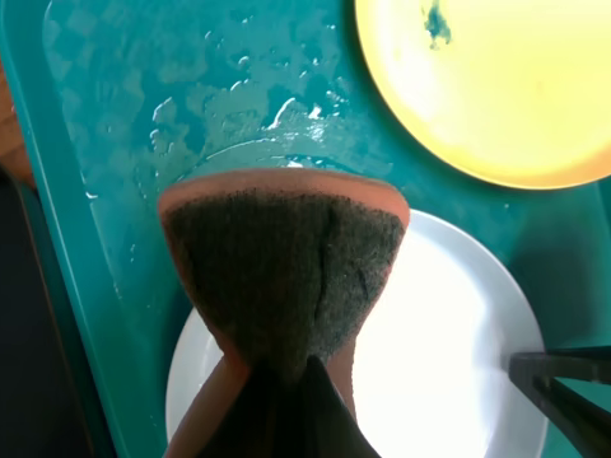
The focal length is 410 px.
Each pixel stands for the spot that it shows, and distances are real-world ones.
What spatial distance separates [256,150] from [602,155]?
0.185 metres

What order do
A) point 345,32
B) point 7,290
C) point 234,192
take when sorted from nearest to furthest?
point 234,192 < point 7,290 < point 345,32

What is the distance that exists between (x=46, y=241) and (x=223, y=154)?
0.291ft

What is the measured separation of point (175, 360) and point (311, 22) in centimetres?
18.3

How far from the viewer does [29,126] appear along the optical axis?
17.6cm

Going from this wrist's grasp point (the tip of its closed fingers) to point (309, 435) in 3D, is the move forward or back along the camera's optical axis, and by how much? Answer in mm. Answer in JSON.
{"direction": "back", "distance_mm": 34}

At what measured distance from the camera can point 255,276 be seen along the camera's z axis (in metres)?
0.089

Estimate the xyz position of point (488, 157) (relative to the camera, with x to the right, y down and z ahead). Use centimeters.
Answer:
(9.7, -3.8, 22.3)

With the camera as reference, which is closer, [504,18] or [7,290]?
[7,290]

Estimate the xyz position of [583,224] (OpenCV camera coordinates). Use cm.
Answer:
(15.9, -0.3, 24.2)

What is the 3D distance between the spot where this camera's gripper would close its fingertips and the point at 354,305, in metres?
0.023

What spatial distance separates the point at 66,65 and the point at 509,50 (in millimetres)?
230

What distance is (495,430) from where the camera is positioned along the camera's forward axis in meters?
0.227

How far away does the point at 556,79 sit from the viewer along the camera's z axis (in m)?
0.232

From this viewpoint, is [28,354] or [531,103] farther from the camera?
[531,103]

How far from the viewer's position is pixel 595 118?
9.18 inches

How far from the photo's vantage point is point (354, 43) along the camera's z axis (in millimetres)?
219

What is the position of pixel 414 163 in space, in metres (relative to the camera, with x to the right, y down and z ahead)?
(0.058, -0.035, 0.224)

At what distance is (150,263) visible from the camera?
7.86 inches

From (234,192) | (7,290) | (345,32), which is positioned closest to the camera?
(234,192)

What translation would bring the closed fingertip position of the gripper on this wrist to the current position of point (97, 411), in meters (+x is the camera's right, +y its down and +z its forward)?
(-0.085, 0.045, 0.079)

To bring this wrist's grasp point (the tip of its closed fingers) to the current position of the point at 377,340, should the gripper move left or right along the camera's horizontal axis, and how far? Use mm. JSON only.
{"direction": "right", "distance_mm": 42}

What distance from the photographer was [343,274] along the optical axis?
0.095 meters

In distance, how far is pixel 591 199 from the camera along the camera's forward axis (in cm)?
24.4

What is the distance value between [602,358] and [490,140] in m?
0.115

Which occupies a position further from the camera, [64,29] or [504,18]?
[504,18]
